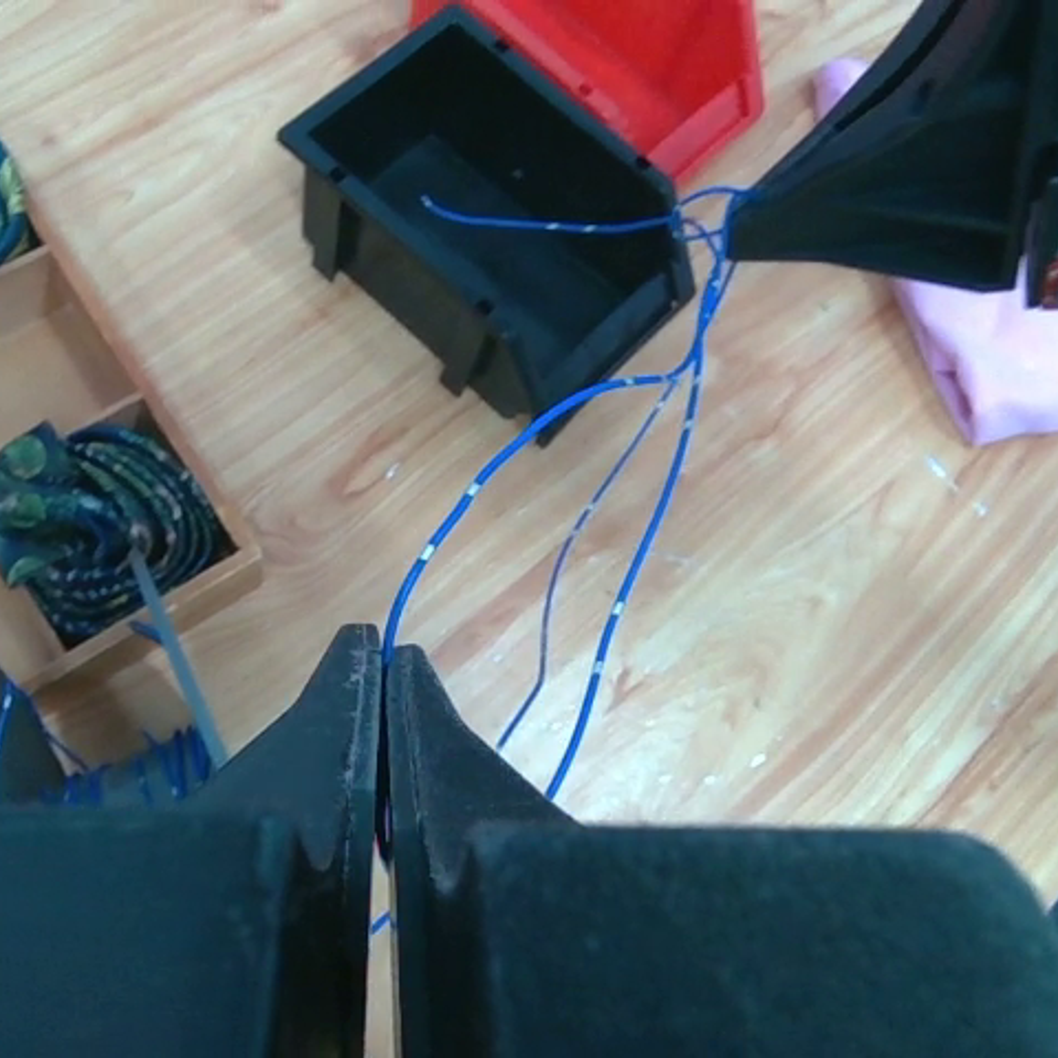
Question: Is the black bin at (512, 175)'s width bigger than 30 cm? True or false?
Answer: False.

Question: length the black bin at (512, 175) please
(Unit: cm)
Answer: 18.4 cm.

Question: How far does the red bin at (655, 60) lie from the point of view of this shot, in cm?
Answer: 53.8 cm.

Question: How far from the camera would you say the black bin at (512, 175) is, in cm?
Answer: 50.1 cm.

